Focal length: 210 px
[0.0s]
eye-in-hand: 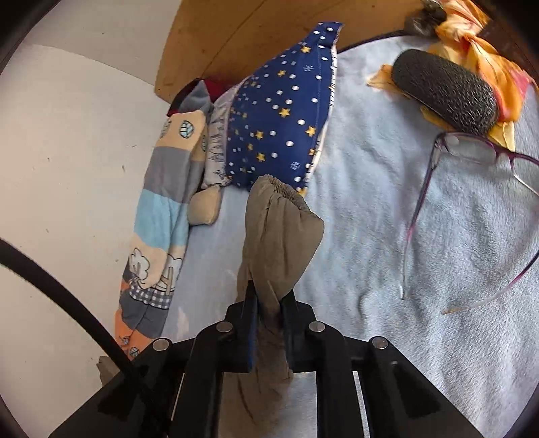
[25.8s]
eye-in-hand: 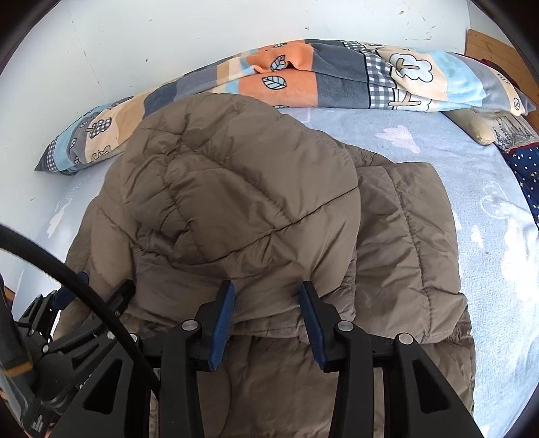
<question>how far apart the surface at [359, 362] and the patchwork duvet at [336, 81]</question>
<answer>48.3 cm</answer>
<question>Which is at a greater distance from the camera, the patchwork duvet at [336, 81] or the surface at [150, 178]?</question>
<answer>The patchwork duvet at [336, 81]</answer>
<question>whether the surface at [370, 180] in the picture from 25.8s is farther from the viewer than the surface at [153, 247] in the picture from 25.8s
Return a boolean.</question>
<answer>True</answer>
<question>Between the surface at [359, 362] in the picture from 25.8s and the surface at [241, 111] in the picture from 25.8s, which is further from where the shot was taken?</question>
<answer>The surface at [241, 111] in the picture from 25.8s</answer>
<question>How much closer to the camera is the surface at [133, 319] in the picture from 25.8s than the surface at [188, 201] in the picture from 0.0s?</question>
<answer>34.2 cm</answer>
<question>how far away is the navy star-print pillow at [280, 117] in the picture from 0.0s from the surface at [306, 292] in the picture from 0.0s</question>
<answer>22.8 cm</answer>
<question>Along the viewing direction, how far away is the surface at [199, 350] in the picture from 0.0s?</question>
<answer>6.0 cm</answer>
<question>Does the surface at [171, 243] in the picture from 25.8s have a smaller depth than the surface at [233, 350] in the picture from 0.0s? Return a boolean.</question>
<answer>False</answer>
